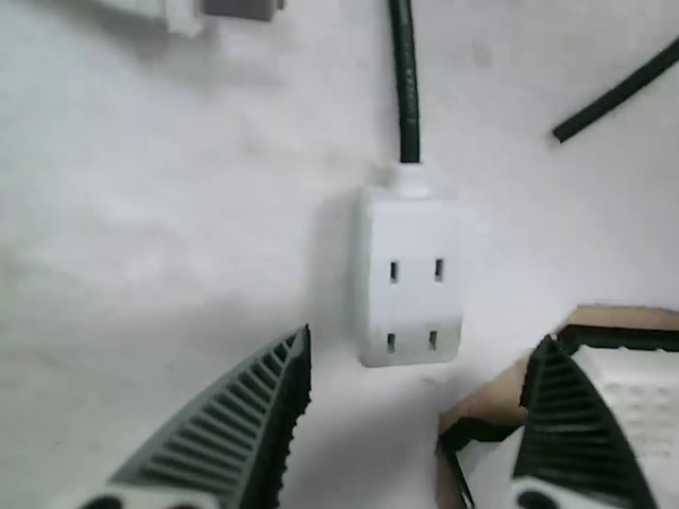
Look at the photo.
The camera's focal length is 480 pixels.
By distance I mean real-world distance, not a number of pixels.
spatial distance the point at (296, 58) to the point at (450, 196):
2.2 inches
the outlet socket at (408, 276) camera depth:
5.4 inches
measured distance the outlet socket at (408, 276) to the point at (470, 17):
2.7 inches
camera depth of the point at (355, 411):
7.1 inches
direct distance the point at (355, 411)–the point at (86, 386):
3.7 inches
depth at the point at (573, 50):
5.0 inches
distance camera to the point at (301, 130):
5.0 inches
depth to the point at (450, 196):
5.3 inches
